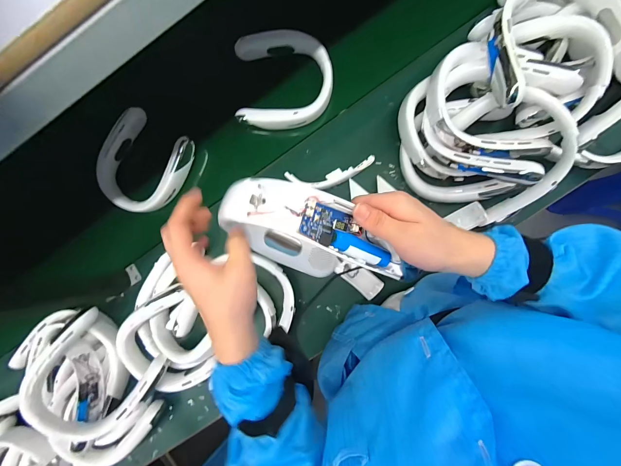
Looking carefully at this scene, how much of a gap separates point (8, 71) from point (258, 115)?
443 millimetres

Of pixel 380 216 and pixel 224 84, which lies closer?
pixel 380 216

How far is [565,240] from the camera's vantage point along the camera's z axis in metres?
0.253

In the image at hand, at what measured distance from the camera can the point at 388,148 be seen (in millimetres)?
614

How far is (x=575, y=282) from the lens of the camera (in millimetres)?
251

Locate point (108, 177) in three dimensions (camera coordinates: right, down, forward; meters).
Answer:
(-0.461, -0.126, 0.674)

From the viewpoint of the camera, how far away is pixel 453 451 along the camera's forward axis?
0.201m

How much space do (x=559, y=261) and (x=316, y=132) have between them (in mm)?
494

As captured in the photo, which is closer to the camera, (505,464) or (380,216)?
(505,464)

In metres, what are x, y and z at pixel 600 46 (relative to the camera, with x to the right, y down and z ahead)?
(0.447, -0.287, 0.455)

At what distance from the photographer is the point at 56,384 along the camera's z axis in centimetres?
63.7

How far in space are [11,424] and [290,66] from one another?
3.296 ft

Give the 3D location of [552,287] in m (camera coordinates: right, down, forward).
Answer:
(0.208, 0.047, 0.254)

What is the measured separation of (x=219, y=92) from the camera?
788 millimetres

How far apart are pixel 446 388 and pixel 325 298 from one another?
395 mm

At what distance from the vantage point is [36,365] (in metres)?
0.531

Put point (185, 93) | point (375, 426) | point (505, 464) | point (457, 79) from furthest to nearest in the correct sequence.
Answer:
point (185, 93) → point (457, 79) → point (375, 426) → point (505, 464)

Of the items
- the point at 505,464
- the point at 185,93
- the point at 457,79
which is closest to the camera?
the point at 505,464

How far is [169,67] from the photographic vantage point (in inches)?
26.99

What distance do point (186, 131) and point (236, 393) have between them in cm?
69.9

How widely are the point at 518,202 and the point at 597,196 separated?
982mm

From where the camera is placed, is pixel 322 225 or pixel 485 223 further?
pixel 485 223

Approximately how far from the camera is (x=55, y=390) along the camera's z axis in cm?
63.6
